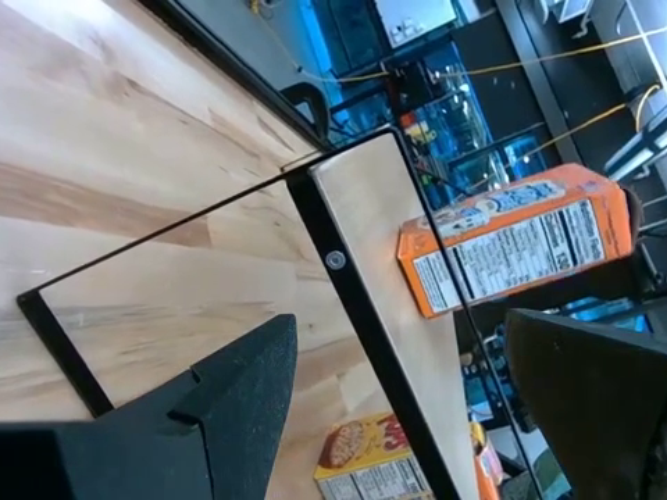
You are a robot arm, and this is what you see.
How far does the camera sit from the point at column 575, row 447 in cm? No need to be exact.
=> Approximately 7 centimeters.
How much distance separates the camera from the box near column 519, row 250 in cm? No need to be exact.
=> Roughly 23 centimeters from the viewpoint.
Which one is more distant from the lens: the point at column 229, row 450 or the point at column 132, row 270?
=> Probably the point at column 132, row 270.
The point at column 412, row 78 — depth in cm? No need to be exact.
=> Close to 260 centimeters.
